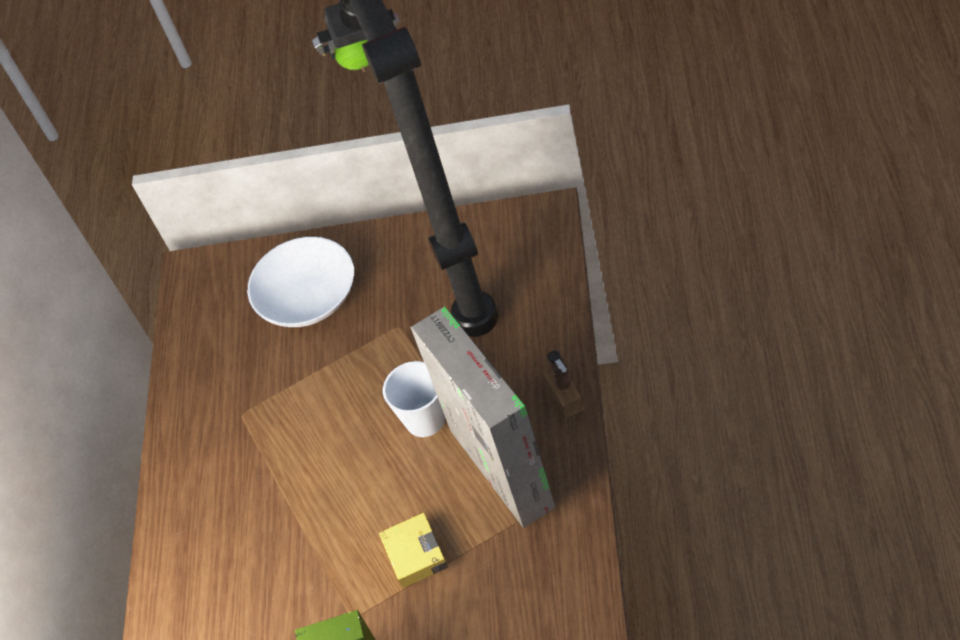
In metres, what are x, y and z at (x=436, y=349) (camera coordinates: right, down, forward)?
(-0.058, 0.040, 1.970)

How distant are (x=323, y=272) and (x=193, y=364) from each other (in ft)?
0.86

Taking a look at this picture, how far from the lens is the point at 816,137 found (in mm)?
3219

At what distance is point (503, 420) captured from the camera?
1.89 metres

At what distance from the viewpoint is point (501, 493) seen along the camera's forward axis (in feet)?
6.92

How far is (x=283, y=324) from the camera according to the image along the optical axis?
2.35 metres

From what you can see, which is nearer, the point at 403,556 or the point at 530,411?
the point at 403,556

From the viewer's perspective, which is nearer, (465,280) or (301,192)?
(465,280)

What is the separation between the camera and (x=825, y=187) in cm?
313.5

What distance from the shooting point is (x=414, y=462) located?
2204 millimetres

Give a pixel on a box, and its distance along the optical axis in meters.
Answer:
(484, 416), 1.894 meters

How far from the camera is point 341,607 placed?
2.09 meters

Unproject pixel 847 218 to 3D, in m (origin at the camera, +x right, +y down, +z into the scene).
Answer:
(0.772, -0.213, 3.077)

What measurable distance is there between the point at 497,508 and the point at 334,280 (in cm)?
52.5

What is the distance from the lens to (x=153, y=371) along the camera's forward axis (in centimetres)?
239.7

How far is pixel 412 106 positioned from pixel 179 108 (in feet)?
6.11

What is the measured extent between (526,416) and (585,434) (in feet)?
0.94

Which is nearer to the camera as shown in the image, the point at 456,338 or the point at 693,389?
the point at 456,338

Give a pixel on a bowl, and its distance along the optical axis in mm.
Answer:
(301, 282), 2443 mm
